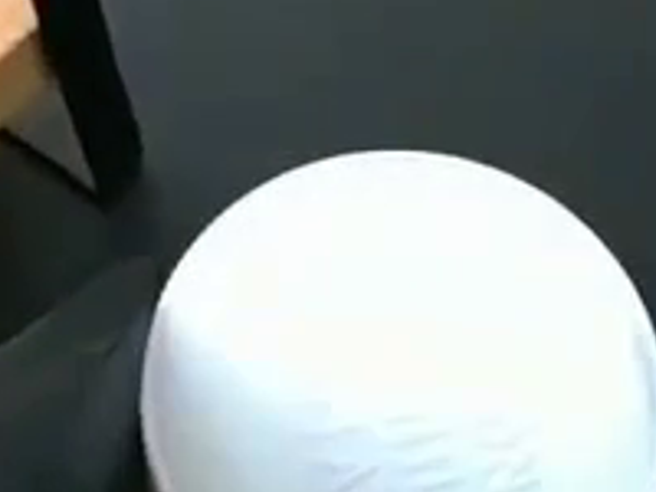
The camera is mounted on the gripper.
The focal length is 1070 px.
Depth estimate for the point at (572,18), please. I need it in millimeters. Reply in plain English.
The camera is separated from the point at (572,18) by 204 mm.
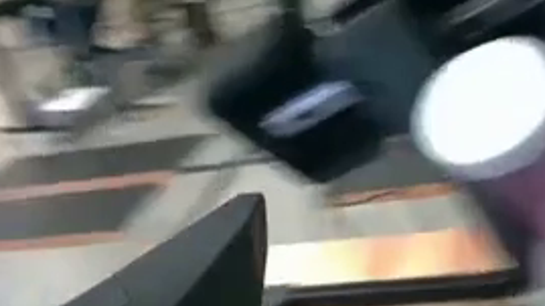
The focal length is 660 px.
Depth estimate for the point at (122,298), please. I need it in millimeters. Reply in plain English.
The camera is separated from the point at (122,298) by 73 mm.
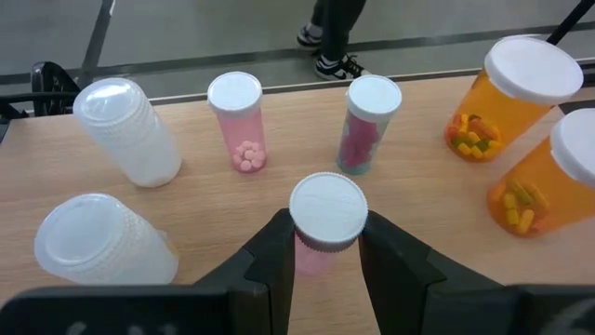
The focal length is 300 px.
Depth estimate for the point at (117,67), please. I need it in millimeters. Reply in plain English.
The camera is separated from the point at (117,67) by 1572 mm.
